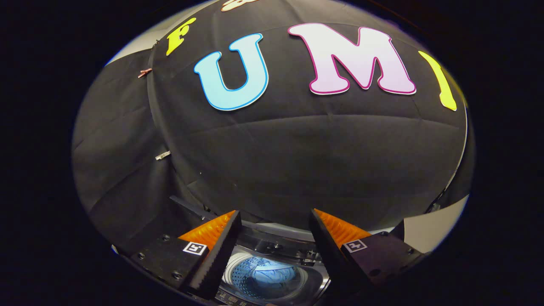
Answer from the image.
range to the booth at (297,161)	46.6 centimetres
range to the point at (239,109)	43.9 centimetres
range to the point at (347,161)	39.7 centimetres
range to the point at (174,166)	75.6 centimetres
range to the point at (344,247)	6.6 centimetres
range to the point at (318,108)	34.9 centimetres
